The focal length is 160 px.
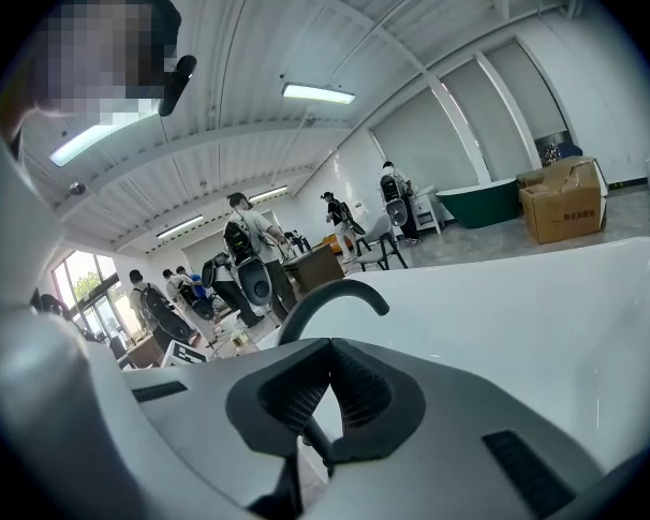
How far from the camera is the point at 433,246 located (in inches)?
87.77

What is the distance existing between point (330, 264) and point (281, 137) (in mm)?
2794

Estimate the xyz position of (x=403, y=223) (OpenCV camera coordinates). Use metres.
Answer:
(1.304, -0.606, 2.489)

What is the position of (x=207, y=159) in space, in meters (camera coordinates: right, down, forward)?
(-2.053, -1.744, 2.208)

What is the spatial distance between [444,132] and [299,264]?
341.6cm

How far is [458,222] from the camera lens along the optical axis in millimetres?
2555

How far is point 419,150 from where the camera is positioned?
2.582 metres

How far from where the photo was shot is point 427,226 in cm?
269.2

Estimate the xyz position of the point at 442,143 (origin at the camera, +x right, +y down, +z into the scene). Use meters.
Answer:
(2.156, -2.170, 2.195)

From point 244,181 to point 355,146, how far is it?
293.3 cm

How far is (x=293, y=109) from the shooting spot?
2081 millimetres

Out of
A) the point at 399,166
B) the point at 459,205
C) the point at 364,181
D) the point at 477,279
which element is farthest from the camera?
the point at 364,181

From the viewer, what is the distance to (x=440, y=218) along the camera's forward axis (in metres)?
2.661

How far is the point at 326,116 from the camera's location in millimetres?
2578

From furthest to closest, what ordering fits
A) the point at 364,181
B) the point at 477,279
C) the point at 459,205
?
the point at 364,181, the point at 459,205, the point at 477,279

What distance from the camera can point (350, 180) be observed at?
13.398ft

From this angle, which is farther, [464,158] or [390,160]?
[390,160]

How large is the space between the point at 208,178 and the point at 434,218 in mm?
4455

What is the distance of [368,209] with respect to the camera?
4085mm

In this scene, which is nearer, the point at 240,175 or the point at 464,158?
the point at 464,158

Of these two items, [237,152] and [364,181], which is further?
[364,181]

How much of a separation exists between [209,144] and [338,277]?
8.340 feet

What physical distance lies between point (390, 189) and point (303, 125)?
189.4 centimetres
